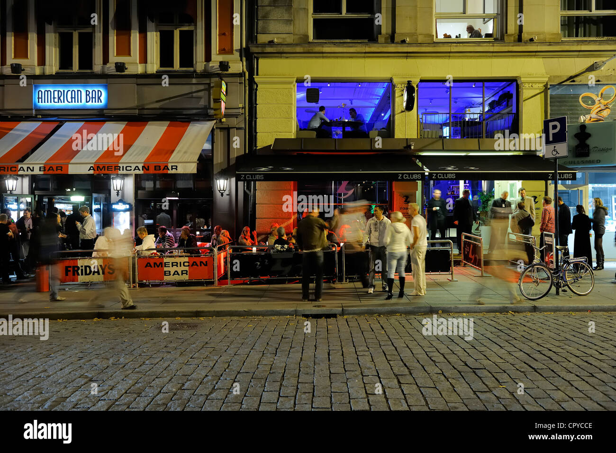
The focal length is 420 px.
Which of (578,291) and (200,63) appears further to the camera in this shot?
(200,63)

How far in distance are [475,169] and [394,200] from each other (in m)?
2.84

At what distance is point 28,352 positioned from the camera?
585 cm

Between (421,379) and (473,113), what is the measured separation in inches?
523

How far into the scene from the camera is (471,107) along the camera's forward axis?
15523mm

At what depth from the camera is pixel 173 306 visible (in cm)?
885

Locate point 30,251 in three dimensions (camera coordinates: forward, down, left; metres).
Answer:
(12.76, 0.76, 8.33)

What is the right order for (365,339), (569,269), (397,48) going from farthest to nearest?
1. (397,48)
2. (569,269)
3. (365,339)

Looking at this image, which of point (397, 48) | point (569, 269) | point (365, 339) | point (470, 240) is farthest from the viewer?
point (397, 48)

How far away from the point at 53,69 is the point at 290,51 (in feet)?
28.1

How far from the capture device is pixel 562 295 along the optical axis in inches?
379

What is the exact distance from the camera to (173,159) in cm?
1318

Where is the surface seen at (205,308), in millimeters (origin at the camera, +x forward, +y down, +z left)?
(8617, 1658, 2081)

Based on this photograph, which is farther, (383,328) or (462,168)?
(462,168)

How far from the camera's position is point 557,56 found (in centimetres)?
1494

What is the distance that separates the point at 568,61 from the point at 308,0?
31.0 feet

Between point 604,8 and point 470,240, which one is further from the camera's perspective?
point 604,8

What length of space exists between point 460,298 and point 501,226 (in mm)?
1767

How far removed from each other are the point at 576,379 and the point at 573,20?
15.7 meters

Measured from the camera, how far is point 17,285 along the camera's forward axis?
11.9 meters

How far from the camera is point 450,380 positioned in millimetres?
4551

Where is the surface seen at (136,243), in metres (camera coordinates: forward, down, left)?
(15.24, 0.60, 6.16)

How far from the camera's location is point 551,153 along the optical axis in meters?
9.67
